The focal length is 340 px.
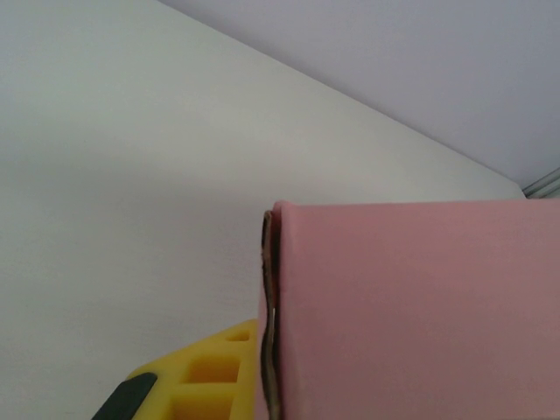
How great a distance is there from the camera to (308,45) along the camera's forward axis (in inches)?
21.31

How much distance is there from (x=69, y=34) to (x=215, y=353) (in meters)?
0.379

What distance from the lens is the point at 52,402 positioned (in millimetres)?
180

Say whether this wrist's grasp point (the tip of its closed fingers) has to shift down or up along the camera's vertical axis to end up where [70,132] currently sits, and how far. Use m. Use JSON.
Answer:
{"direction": "up", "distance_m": 0.097}

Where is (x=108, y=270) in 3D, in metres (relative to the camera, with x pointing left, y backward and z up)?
(0.114, -0.231, -0.041)

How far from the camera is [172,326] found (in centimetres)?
23.2

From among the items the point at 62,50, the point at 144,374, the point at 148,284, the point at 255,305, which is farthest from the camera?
the point at 62,50

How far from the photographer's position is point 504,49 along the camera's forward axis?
54.3cm

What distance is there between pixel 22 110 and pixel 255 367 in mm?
296

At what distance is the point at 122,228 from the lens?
25.2cm

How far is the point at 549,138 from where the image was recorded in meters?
0.683

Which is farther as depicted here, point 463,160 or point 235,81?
point 463,160

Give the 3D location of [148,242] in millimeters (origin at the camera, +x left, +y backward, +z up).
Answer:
(96, -256, -24)

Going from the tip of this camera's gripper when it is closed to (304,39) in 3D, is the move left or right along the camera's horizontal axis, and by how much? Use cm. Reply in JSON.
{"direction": "right", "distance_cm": 4.0}

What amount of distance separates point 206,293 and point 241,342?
0.621ft

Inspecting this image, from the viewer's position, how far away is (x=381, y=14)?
0.503 meters

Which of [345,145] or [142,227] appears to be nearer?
[142,227]

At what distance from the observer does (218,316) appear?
0.825ft

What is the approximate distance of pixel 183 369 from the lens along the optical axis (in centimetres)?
6.5

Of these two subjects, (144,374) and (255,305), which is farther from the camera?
(255,305)

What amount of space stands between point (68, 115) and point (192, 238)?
0.475 ft

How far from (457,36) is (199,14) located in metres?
0.392

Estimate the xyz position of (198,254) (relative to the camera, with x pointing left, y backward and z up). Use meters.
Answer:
(0.062, -0.271, -0.035)

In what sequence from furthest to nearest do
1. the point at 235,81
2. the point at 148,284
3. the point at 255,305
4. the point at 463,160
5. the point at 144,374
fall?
the point at 463,160 → the point at 235,81 → the point at 255,305 → the point at 148,284 → the point at 144,374

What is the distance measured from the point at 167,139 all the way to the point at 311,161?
171 mm

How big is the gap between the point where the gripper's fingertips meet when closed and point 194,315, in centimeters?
16.7

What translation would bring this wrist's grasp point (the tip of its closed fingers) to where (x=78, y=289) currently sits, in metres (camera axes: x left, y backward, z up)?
(0.128, -0.123, -0.016)
